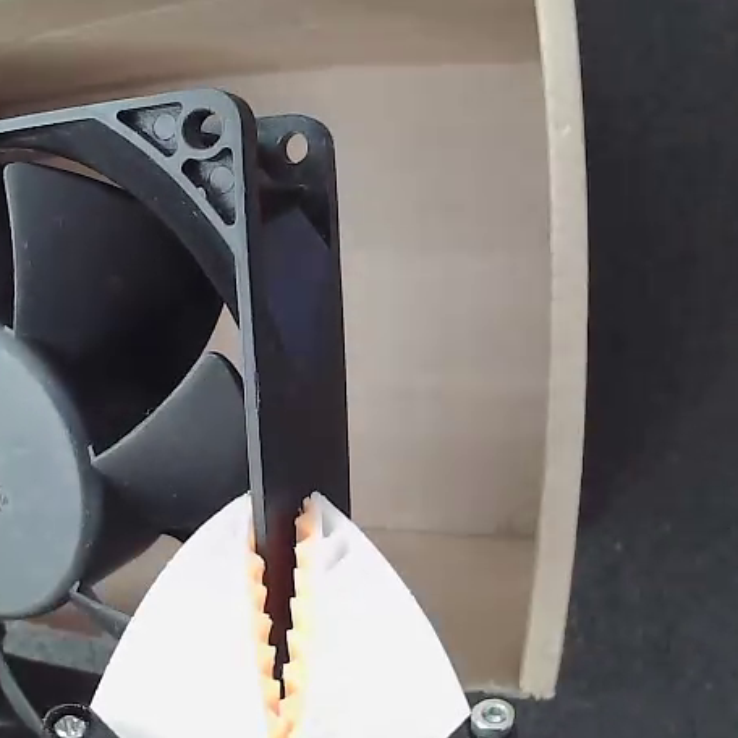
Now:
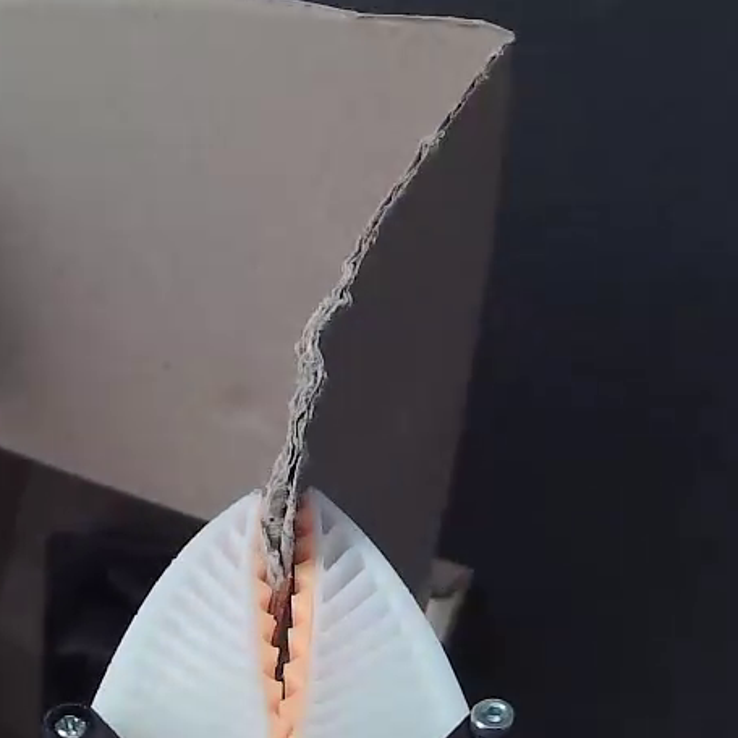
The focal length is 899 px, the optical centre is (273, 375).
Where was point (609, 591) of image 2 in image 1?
[728, 50]
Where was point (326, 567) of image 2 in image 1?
moved
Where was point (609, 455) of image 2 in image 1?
out of view
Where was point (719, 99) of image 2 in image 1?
out of view
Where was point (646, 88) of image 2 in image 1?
out of view
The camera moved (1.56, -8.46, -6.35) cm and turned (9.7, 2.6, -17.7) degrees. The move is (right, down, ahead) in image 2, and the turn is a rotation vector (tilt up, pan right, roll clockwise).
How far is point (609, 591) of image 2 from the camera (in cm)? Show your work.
Match in image 1: (728, 50)
Lens distortion: too large to triangulate
Depth by eye ≈ 26.7 cm
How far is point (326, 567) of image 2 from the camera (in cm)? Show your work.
Match in image 1: it moved, so can't triangulate
Depth by eye ≈ 12.4 cm
